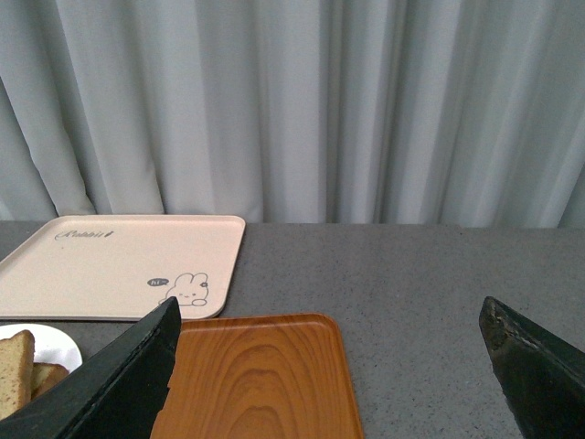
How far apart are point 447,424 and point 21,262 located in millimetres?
665

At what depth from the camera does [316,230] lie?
691 mm

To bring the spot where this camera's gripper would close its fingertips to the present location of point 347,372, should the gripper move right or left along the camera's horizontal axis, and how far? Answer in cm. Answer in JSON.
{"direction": "right", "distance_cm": 5.2}

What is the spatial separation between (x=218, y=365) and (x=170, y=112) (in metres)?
0.403

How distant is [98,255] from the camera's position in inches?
24.23

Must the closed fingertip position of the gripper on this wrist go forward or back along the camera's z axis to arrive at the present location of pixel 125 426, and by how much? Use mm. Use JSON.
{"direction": "back", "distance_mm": 27}

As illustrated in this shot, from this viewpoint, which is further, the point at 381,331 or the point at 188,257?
the point at 188,257

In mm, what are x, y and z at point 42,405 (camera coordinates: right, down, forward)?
(-43, 31, 62)

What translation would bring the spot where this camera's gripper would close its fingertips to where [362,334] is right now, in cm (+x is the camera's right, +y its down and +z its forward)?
(8.0, 11.8, 36.1)

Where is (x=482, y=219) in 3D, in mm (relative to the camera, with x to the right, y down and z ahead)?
(362, -9, 692)

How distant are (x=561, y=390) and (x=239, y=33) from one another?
582 mm

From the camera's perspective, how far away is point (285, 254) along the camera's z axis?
0.617 metres

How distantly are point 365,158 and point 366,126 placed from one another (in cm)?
5.7

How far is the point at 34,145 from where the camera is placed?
0.610 m

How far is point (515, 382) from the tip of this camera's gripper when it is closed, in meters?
0.050

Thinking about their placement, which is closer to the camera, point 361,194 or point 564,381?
point 564,381

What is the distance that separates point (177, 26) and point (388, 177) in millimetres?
432

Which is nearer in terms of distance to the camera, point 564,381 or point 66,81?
point 564,381

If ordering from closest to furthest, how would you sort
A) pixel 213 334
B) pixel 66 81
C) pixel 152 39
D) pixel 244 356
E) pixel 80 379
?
1. pixel 80 379
2. pixel 244 356
3. pixel 213 334
4. pixel 152 39
5. pixel 66 81

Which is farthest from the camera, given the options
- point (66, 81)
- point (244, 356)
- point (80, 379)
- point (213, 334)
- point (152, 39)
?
point (66, 81)

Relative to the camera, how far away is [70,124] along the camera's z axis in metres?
0.629

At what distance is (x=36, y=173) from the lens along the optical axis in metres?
0.662

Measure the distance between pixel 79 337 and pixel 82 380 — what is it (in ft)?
1.555

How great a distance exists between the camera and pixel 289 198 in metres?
0.686

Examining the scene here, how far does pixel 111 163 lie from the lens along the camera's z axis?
631 mm

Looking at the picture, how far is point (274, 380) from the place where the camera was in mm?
402

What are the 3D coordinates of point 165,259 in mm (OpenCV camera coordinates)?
(-211, 59, 605)
